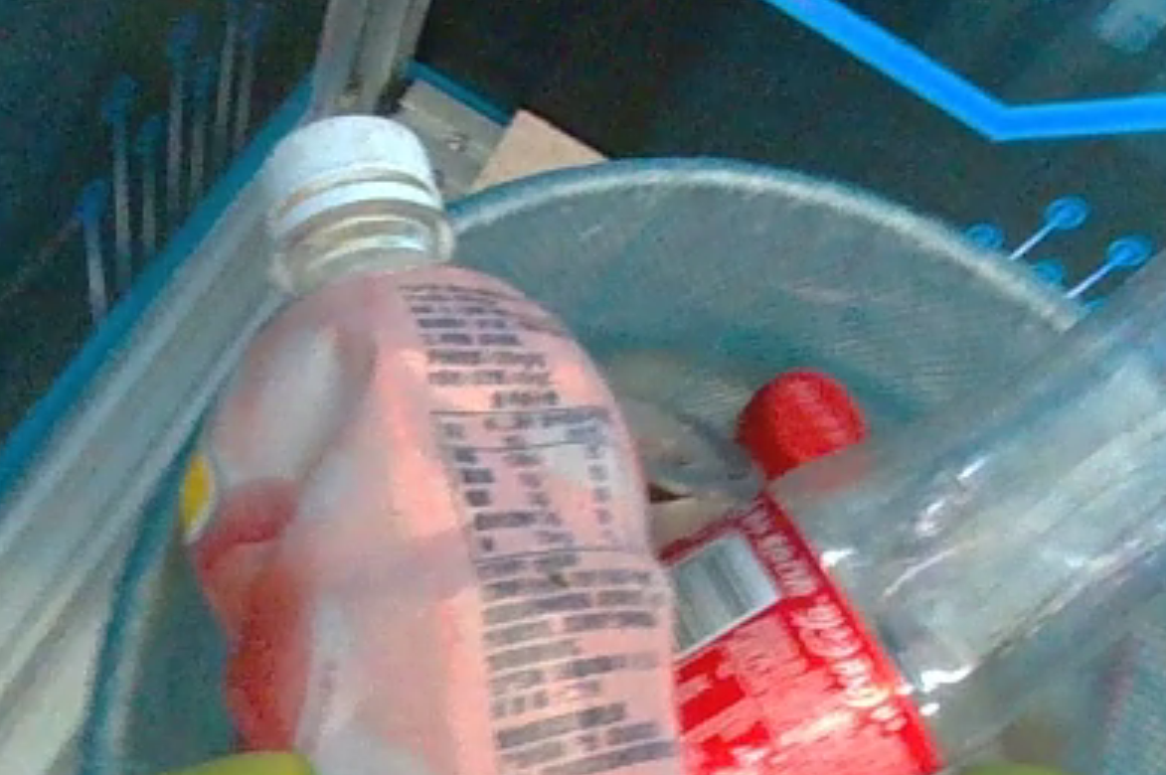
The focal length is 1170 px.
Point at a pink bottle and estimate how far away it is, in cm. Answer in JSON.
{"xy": [460, 666], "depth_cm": 14.2}
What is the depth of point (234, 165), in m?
0.560
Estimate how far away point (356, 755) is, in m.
0.140
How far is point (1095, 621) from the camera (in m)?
0.207
